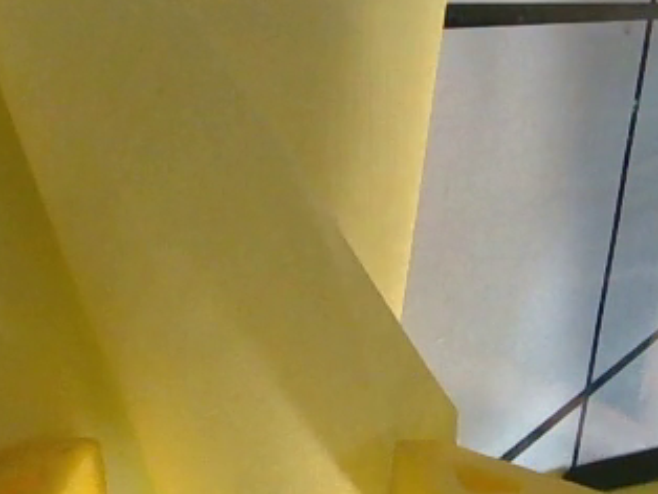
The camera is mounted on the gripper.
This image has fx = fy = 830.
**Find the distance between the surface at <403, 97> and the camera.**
~12.6 cm.

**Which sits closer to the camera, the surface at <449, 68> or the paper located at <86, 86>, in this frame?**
The paper located at <86, 86>.

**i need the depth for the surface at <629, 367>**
~26.1 cm.

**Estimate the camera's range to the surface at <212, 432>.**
~9.0 cm.

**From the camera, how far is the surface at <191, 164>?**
~8.2 cm.

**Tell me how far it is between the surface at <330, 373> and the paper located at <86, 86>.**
~4.1 cm.

